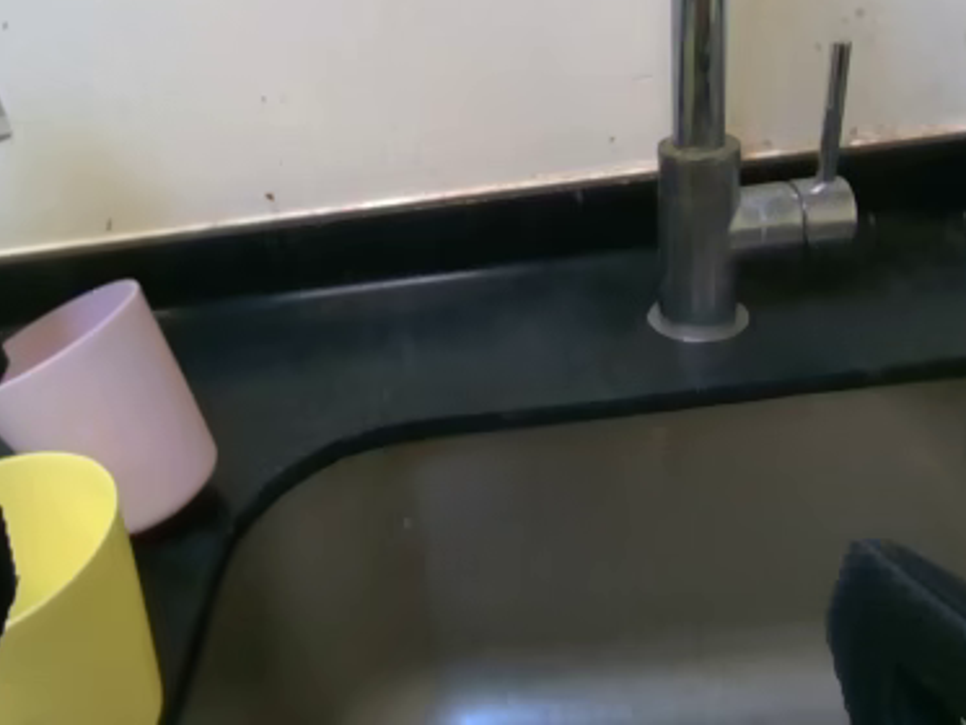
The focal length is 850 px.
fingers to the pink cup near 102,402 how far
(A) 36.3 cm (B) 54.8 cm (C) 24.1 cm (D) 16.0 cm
(C)
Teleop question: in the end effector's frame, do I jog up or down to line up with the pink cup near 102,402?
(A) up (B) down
(B)
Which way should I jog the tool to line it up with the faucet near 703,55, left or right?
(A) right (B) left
(A)
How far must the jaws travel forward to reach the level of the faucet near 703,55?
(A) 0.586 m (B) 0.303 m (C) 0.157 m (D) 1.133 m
(B)
